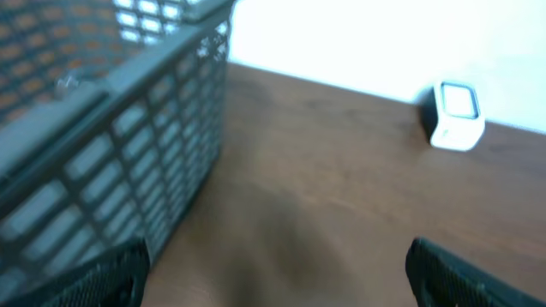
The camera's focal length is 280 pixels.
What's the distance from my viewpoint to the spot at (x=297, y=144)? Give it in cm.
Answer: 50.5 centimetres or so.
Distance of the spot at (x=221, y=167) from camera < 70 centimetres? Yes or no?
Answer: Yes
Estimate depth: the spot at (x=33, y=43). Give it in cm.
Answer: Looks like 35.9 centimetres.
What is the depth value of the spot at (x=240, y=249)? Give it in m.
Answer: The depth is 0.364 metres.
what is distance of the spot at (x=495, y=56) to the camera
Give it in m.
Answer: Roughly 0.533 metres.
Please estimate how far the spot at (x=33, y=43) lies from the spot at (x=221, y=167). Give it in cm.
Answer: Looks like 29.6 centimetres.
